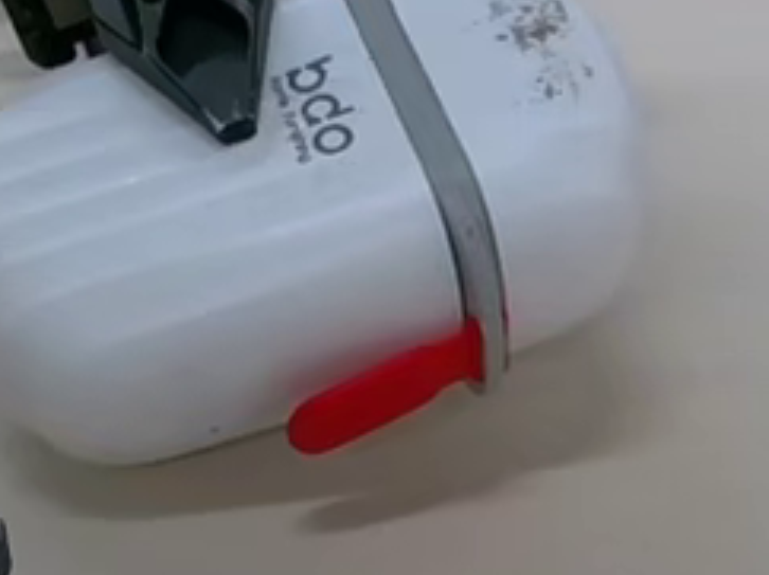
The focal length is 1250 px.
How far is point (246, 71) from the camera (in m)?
0.182
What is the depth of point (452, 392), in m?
0.215
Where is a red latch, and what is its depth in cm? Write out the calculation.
Location: (389, 379)
Opposite edges: (289, 439), (482, 343)
Apparent span = √((482 - 289)² + (439 - 343)²) = 216 px
True span ≈ 3.2 cm
Depth = focal length × true span / apparent span = 1250 × 3.2 / 216 = 18.5 cm
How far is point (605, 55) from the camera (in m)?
0.195
